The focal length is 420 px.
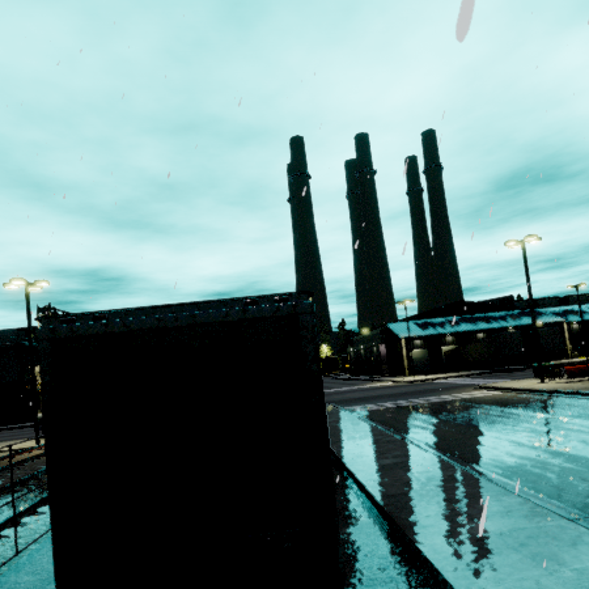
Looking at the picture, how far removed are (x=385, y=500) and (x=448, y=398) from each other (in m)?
21.1

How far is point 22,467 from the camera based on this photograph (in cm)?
1676

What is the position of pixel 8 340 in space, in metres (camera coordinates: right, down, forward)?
(-32.80, 5.83, 48.85)

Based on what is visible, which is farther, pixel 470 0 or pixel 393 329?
pixel 393 329

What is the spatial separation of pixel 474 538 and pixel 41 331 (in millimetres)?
6361

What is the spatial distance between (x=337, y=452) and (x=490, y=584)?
28.4 feet

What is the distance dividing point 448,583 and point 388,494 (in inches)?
142

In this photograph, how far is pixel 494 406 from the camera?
21.1 meters

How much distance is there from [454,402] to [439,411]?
12.4 feet

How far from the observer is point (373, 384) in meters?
52.5

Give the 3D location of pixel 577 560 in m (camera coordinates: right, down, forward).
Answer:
(3.64, 3.44, 4.89)

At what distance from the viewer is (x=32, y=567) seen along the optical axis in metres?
7.40

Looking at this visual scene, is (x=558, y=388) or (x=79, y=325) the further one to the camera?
(x=558, y=388)

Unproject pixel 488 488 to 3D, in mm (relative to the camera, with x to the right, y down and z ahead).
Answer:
(3946, 3983, 7945)

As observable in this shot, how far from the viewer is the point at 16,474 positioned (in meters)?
15.7

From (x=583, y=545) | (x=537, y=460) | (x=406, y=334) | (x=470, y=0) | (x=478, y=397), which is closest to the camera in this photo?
(x=470, y=0)

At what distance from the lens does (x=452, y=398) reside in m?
26.8

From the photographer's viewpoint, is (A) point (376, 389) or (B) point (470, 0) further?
(A) point (376, 389)

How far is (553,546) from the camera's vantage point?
5.33 meters

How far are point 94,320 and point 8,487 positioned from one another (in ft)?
40.7

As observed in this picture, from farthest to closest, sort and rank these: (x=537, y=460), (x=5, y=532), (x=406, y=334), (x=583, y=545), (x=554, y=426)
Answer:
(x=406, y=334) > (x=554, y=426) > (x=537, y=460) > (x=5, y=532) > (x=583, y=545)

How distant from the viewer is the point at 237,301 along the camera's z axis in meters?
4.13

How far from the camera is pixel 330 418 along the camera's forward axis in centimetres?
2171
